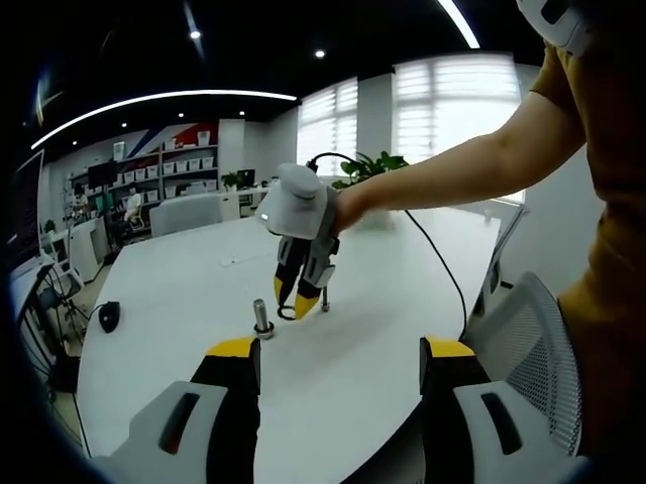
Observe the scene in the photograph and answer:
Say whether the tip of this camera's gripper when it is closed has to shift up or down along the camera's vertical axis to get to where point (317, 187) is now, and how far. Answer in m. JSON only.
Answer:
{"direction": "up", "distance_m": 0.116}

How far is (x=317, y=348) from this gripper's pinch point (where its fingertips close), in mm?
218

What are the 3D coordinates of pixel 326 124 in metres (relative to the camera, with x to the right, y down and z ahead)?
(-0.121, -2.135, 3.306)

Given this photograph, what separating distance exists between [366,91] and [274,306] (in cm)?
316.7

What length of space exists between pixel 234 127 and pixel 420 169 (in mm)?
5390

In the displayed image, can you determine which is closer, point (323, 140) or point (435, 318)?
point (435, 318)

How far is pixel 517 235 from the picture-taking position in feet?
4.933

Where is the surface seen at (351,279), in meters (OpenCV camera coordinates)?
(0.045, 0.083, 0.524)

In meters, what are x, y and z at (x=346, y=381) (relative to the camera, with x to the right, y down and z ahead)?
(0.018, 0.183, 0.246)

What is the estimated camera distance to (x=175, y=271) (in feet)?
1.680

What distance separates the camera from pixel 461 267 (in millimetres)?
586

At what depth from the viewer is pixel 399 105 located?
2.208 metres

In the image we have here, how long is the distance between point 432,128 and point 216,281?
2.532 m

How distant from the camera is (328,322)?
1.211 feet

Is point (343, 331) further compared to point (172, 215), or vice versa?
point (172, 215)

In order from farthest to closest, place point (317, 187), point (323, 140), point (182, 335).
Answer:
point (323, 140) > point (182, 335) > point (317, 187)

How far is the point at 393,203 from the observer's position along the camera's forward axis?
26.5 centimetres

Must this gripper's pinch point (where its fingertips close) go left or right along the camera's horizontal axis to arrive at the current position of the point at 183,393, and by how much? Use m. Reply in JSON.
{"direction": "left", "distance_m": 0.058}

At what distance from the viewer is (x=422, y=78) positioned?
1.843m

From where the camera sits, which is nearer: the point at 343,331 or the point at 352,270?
the point at 343,331

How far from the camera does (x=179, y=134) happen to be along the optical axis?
332.1 cm

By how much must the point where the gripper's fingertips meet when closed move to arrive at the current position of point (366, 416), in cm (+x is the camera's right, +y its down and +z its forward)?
(3.6, 14.5, 7.7)

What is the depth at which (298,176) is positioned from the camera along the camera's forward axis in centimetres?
19.6

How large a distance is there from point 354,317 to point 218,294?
12.12 inches

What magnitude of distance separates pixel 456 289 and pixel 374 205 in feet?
1.181

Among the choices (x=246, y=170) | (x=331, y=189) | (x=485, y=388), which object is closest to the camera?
(x=485, y=388)

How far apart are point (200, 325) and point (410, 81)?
119.90 inches
